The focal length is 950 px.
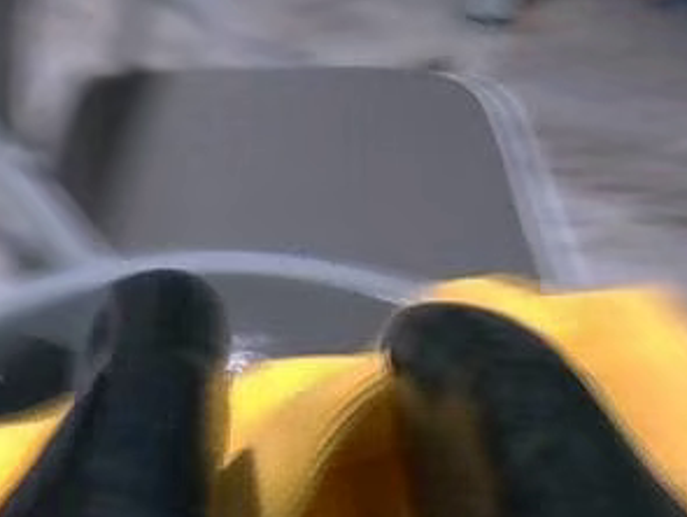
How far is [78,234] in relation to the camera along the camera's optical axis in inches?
17.17

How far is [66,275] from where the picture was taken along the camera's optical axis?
354 mm

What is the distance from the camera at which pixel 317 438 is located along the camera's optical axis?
0.09 metres

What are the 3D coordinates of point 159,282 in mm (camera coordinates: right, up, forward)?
(-18, -2, 90)

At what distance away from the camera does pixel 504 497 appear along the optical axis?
0.223 ft

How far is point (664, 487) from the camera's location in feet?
0.23

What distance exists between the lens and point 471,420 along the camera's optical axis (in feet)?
0.25

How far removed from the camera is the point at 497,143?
2.597 feet

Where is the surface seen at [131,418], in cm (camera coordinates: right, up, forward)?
(-1.6, -1.2, 6.9)

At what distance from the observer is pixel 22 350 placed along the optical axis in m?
0.33

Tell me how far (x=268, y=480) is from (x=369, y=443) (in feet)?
0.03

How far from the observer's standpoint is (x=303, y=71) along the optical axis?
862mm

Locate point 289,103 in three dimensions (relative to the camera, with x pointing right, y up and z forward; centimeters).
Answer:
(-4.9, 13.5, 82.2)
